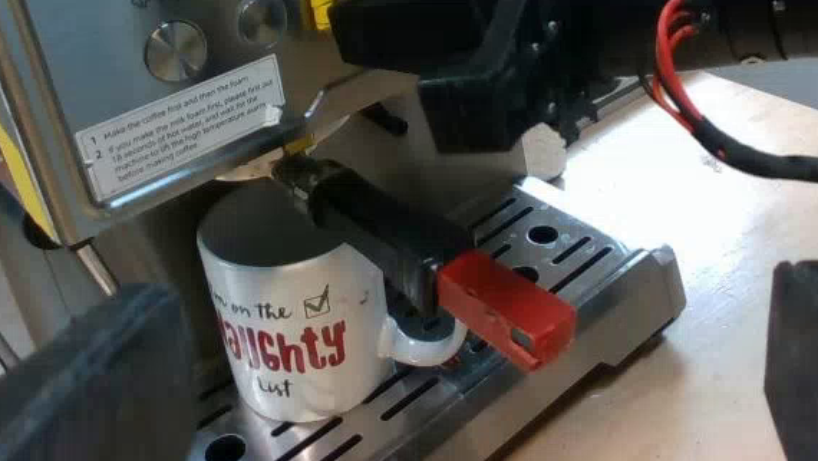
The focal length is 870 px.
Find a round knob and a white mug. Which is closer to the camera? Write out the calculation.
Round knob: at (177, 46), depth ≈ 27.2 cm
White mug: at (310, 333), depth ≈ 39.3 cm
Compare the depths: 27.2 < 39.3
Answer: round knob
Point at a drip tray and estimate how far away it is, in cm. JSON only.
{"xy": [451, 415], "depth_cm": 42.2}
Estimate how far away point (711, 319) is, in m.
0.539
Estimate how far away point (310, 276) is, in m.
0.379
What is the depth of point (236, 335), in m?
0.401
